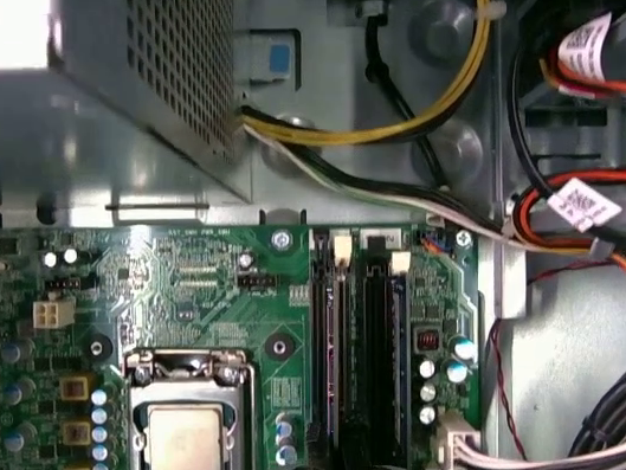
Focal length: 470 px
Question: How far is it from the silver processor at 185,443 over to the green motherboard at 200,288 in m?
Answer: 0.062m

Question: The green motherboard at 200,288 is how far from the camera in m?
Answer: 0.189m

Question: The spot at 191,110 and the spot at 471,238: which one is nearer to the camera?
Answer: the spot at 191,110

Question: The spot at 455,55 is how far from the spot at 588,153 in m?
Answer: 0.069m

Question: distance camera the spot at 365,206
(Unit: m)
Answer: 0.197m

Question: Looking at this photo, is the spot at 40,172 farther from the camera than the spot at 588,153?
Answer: nope

